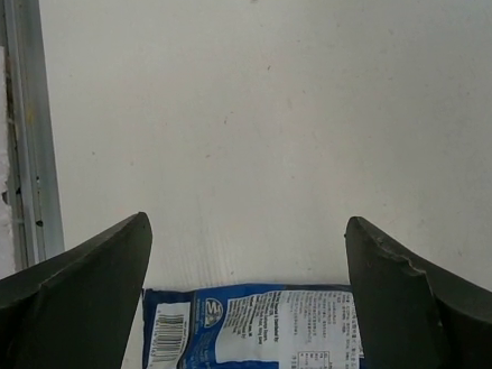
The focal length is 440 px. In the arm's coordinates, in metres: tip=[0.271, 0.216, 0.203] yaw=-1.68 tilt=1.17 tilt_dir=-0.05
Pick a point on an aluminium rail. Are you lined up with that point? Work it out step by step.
Aluminium rail: at (19, 71)
Spot straight below the gripper: (291, 269)
Gap right in the picture ≈ -0.262 m
Gap up in the picture ≈ 0.188 m
Picture right, in the arm's axes = (cos(yaw), sin(yaw)) = (cos(-1.68), sin(-1.68)) = (-0.109, -0.994)
Picture up, in the arm's axes = (-sin(yaw), cos(yaw)) = (0.994, -0.109)
Move = gap right × picture right + gap up × picture up = -0.262 × (-0.109, -0.994) + 0.188 × (0.994, -0.109) = (0.215, 0.240) m
Goal = tip + move = (0.271, 0.216) + (0.215, 0.240) = (0.486, 0.456) m
Length of the move = √(0.215² + 0.240²) = 0.322 m
Lined up (within 0.02 m)? 0.322 ≥ 0.02, so no
